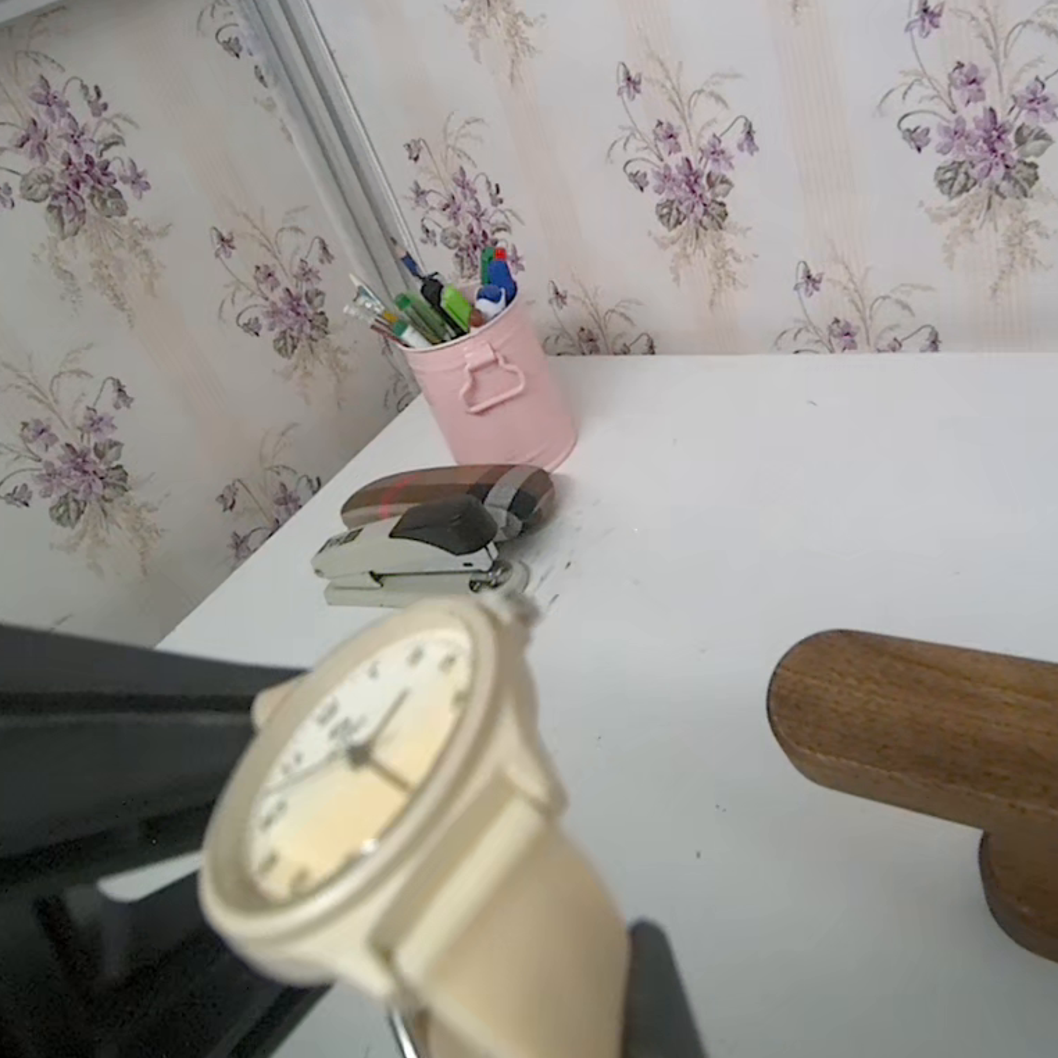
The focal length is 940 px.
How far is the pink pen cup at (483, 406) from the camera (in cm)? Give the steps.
Physical span ≈ 8.3 cm
Edge pixels: (439, 425), (552, 377)
Span in the image = √((552 − 439)² + (425 − 377)²) = 123 px
Distance from the camera = focal length × physical span / span in the image = 940 × 8.3 / 123 = 63.4 cm
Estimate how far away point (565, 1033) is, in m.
0.076
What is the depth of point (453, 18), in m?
0.719
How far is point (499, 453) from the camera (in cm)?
64.8
